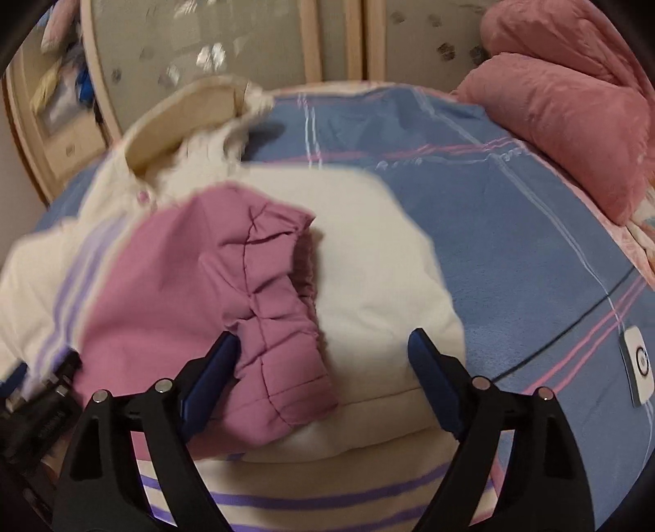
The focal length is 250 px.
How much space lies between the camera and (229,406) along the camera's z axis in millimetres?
81

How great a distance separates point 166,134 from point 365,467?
419 mm

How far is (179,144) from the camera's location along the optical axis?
0.308 m

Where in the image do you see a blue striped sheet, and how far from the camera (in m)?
(511, 213), 0.238 m

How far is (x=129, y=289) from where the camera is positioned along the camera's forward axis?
0.099 m

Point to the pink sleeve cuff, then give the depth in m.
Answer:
(270, 311), 0.102 m

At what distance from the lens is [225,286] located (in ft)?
0.349

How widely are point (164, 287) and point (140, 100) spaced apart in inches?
37.42

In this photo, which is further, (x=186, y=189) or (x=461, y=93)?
(x=461, y=93)

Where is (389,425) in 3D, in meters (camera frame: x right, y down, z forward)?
(0.028, 0.069, 0.091)

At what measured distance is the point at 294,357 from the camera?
91 millimetres

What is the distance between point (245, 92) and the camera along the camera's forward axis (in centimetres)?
35.7

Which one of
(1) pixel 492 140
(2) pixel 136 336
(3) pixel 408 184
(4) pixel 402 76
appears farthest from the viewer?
(4) pixel 402 76

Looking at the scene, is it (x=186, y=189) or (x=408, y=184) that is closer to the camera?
(x=186, y=189)

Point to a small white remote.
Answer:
(639, 364)

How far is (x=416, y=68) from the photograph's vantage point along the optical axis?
661 mm

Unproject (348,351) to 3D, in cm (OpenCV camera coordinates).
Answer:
(1.1, 3.7, 10.6)

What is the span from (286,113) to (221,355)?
0.532 meters

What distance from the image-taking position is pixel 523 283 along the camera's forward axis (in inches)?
6.91

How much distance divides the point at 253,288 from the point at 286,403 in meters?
0.050
